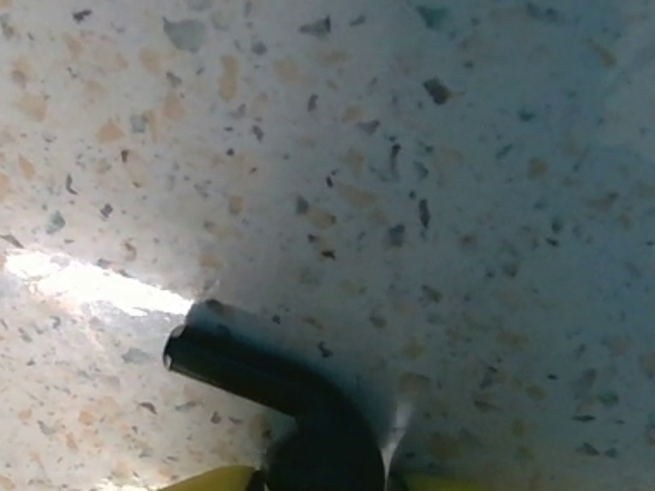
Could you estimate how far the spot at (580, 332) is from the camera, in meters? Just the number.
0.077
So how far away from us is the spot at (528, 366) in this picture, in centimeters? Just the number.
8.0
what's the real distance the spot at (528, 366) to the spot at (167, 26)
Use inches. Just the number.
2.2
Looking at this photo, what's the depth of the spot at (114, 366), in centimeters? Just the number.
9.2
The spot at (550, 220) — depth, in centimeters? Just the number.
7.3
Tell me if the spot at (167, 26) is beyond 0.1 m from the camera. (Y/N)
N
